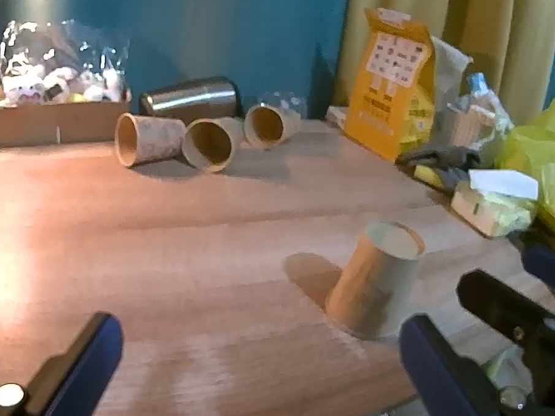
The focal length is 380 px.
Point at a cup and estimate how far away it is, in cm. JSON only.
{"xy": [367, 302], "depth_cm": 28.4}
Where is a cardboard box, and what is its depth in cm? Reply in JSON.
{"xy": [46, 124], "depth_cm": 47.8}
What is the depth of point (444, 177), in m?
0.55
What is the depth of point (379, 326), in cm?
29.5
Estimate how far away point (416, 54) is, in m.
0.55
